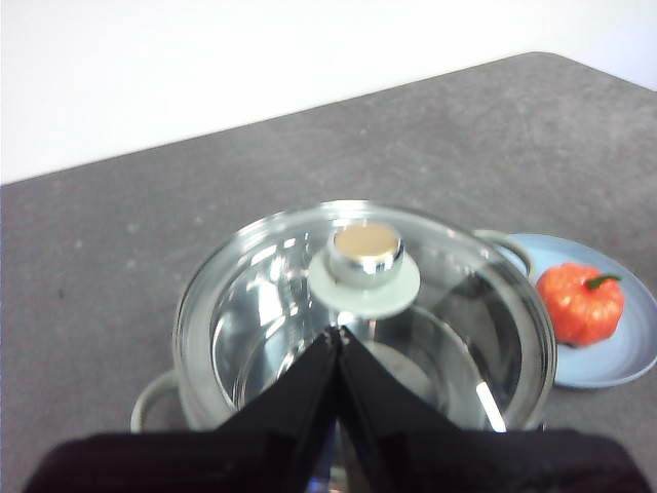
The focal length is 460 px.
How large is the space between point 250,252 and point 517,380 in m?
0.209

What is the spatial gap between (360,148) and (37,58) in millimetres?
462

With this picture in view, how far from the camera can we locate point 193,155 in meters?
0.741

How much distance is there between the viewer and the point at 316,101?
0.873 metres

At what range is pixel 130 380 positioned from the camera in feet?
1.420

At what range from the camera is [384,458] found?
6.9cm

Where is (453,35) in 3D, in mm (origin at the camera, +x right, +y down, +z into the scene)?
(234, -424, 937)

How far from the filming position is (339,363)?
0.109m

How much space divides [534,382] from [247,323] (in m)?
0.199

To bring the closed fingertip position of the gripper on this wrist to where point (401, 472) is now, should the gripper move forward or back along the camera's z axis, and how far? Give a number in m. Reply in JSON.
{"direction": "back", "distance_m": 0.074}

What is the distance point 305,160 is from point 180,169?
7.48 inches

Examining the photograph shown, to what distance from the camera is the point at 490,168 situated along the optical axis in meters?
0.699

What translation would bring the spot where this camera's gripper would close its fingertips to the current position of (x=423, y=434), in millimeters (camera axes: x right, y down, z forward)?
(11, -4, -75)

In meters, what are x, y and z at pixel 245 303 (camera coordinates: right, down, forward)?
(-0.069, 0.043, 0.354)

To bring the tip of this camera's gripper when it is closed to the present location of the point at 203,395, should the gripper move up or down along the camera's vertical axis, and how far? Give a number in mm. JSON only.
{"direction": "down", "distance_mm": 59}

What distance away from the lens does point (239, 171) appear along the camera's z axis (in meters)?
0.703

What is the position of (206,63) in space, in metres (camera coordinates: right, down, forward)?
(-0.202, -0.287, 0.731)

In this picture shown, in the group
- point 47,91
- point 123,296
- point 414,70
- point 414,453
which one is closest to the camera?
point 414,453

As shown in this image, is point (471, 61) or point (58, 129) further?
point (471, 61)

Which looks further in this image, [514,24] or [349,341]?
[514,24]

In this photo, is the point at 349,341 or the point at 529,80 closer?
the point at 349,341

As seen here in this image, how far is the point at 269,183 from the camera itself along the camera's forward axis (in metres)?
0.678

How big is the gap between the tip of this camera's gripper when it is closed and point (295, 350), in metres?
0.242

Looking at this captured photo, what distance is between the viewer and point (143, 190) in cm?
66.8

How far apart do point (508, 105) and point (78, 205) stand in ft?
2.415

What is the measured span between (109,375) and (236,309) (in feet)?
0.594

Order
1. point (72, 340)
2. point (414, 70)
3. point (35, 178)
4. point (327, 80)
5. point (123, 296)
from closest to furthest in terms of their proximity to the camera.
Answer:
point (72, 340), point (123, 296), point (35, 178), point (327, 80), point (414, 70)
